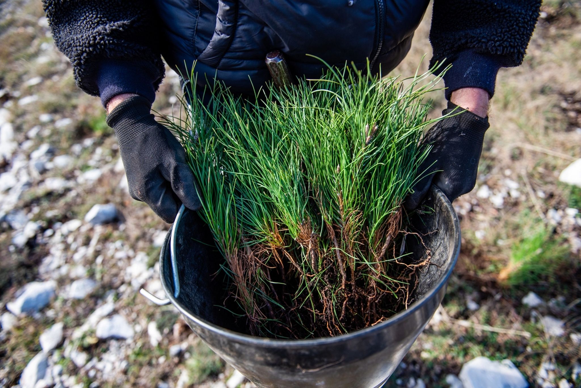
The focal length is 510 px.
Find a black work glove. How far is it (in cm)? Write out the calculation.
Pixel: (152, 160)
Endpoints: (123, 102), (176, 213)
Span in pixels = √((176 - 123)² + (213 - 102)²) = 123 px
Physical span ≈ 14.6 cm
Depth = focal length × physical span / span in pixels = 510 × 14.6 / 123 = 60.5 cm
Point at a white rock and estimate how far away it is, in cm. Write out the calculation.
Pixel: (32, 297)
Endpoints: (9, 310), (56, 284)
Span in pixels = √((56 - 9)² + (310 - 284)²) = 54 px
Physical span ≈ 10.7 cm
Depth = focal length × physical span / span in pixels = 510 × 10.7 / 54 = 101.1 cm
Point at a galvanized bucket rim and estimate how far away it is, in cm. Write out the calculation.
Pixel: (324, 339)
Endpoints: (182, 313), (450, 274)
Span in pixels = √((450 - 182)² + (313 - 274)²) = 271 px
Physical span ≈ 23.5 cm
Depth = focal length × physical span / span in pixels = 510 × 23.5 / 271 = 44.2 cm
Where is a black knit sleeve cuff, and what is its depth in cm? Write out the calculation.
Pixel: (126, 78)
Endpoints: (95, 79), (159, 78)
Span in pixels = √((159 - 95)² + (79 - 78)²) = 64 px
Physical span ≈ 8.0 cm
Depth = focal length × physical span / span in pixels = 510 × 8.0 / 64 = 63.8 cm
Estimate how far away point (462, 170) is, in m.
0.576
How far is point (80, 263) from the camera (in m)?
1.090
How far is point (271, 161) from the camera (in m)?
0.550
